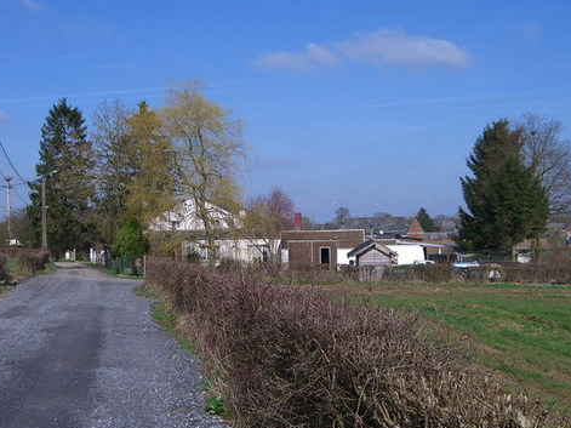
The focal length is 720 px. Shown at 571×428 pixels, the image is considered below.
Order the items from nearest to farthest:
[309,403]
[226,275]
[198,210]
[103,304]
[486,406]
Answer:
[486,406] < [309,403] < [226,275] < [103,304] < [198,210]

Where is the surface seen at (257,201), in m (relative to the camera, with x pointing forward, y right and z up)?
(49.54, -1.92, 0.82)

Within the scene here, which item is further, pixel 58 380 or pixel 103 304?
pixel 103 304

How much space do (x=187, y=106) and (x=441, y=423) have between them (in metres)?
39.8

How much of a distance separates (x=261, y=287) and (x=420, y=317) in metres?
2.78

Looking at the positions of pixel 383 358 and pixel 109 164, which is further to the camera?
pixel 109 164

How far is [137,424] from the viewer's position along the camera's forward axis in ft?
27.8

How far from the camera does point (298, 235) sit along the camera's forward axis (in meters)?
65.7

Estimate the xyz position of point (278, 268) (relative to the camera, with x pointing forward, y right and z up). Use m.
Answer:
(11.51, -0.12, -0.87)

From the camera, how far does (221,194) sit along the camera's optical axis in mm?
42169

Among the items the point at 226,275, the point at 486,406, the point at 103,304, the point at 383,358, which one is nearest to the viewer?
the point at 486,406

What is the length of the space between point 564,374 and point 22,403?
32.3ft

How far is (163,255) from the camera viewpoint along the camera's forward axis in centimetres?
4333

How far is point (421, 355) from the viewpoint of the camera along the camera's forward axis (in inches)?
178

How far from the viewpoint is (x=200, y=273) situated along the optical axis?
616 inches

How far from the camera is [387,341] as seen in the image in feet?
15.8

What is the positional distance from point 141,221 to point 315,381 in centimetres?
4307

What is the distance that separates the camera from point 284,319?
617 cm

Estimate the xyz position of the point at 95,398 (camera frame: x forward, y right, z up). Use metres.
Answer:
(9.87, -2.64, -2.56)

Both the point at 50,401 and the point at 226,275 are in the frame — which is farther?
the point at 226,275

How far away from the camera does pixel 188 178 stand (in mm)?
42981

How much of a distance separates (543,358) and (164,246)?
30062mm

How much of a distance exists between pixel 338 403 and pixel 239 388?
119 inches
